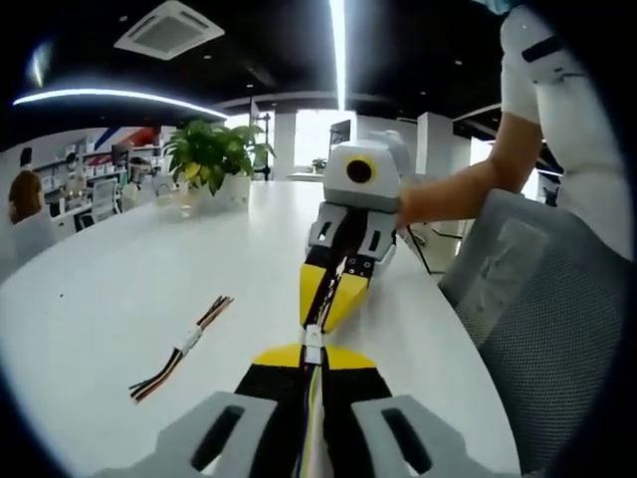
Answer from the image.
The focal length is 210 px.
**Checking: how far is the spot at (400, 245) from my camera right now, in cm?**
42.5 cm

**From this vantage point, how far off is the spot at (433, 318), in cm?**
20.6 cm

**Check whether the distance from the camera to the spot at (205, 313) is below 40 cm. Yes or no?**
yes

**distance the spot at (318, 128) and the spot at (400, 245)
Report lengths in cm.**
554.3 cm

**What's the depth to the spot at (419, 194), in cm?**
27.0 cm

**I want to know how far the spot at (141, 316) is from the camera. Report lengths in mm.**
172 mm

